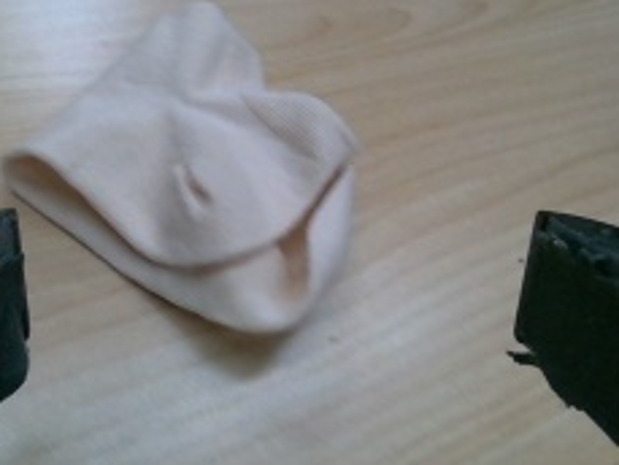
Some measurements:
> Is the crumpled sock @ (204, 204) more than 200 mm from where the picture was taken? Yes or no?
No
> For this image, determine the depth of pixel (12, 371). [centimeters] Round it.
Pixel (12, 371) sits about 8 cm away.
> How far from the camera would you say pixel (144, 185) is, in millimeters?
I'd say 154 mm.
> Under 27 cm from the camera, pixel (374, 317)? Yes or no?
Yes
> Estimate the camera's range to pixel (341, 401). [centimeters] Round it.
Approximately 15 cm.
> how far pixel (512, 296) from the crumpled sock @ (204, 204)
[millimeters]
About 102 mm.
